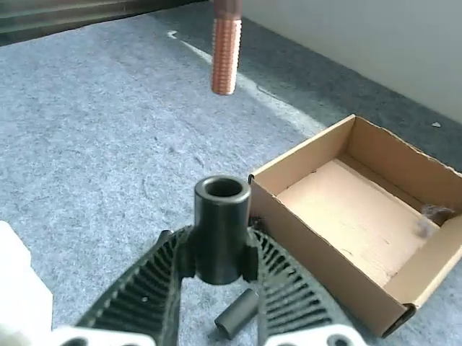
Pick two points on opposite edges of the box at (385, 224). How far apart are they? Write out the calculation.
True size ≈ 15.2 cm
Opposite edges: (302, 142), (442, 279)
Size in the image = √((442 - 302)² + (279 - 142)²) = 196 px
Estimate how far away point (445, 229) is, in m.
0.29
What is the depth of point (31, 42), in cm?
53.8
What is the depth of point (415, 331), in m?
0.24
